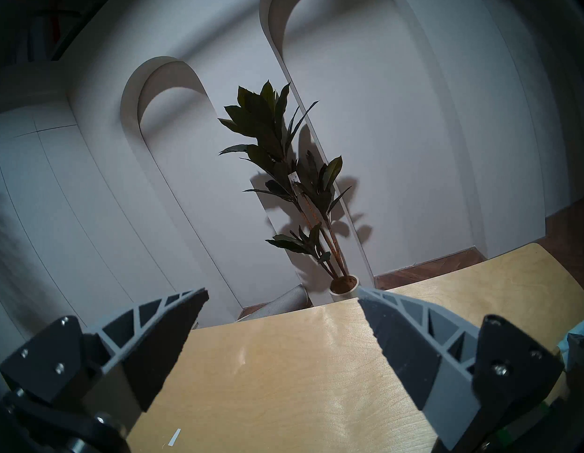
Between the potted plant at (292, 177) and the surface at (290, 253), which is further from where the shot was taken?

surface at (290, 253)

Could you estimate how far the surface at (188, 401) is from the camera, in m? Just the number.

0.48

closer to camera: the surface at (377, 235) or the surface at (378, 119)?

surface at (378, 119)

